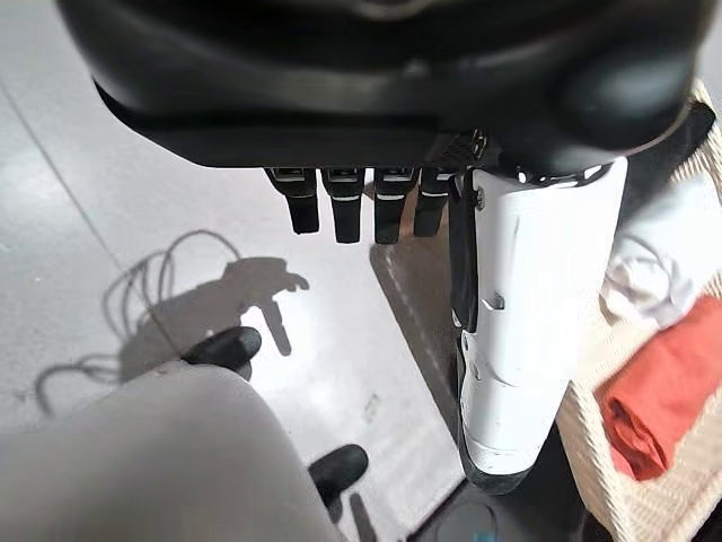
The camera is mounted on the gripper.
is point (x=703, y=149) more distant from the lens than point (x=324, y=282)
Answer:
no
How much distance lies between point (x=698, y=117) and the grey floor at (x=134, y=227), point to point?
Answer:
approximately 0.748 m
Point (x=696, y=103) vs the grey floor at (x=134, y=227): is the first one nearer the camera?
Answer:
yes
